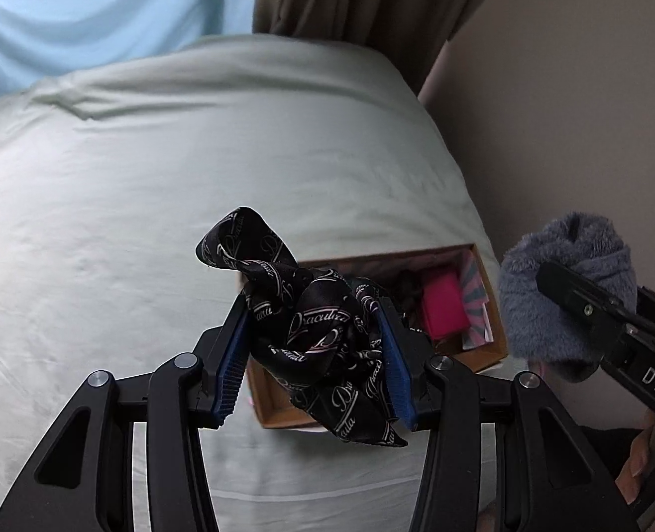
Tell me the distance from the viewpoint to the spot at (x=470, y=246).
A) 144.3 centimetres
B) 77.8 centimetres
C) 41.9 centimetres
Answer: C) 41.9 centimetres
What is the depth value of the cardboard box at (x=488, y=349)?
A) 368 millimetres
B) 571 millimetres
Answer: A) 368 millimetres
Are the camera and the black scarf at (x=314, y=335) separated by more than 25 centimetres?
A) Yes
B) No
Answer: B) No
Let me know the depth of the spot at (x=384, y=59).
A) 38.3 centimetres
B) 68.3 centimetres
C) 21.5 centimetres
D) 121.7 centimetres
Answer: B) 68.3 centimetres
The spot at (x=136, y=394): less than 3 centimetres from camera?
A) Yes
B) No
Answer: B) No
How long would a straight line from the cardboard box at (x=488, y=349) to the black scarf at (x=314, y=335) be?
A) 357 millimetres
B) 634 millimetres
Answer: A) 357 millimetres
